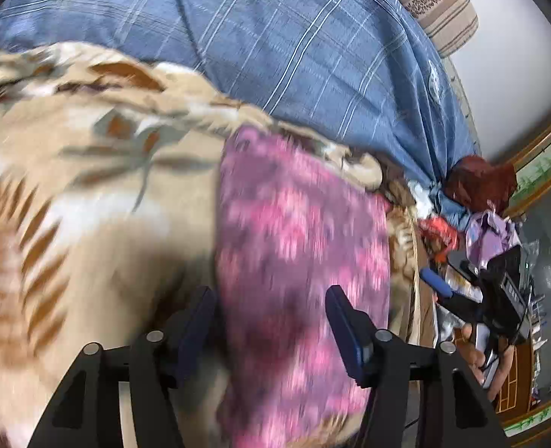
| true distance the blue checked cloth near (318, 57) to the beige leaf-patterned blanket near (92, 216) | 41.0 centimeters |
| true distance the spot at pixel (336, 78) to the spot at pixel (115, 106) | 37.0 centimeters |
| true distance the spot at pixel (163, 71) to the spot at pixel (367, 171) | 43.6 centimeters |
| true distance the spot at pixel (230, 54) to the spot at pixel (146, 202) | 27.5 centimeters |
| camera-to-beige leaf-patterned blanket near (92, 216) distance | 13.7 centimeters |
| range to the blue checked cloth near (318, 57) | 33.3 centimeters |
